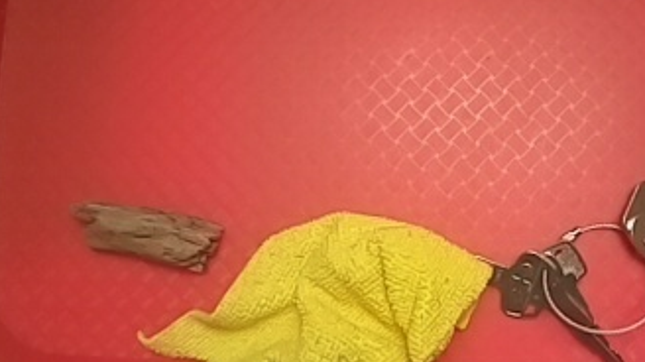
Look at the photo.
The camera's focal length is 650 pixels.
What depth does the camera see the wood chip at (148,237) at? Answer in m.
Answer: 0.281 m.
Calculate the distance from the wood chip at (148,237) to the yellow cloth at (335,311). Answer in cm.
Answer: 9.1 cm.
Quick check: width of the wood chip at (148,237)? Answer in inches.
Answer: 0.9 in.
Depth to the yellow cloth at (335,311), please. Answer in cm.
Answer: 26.3 cm.
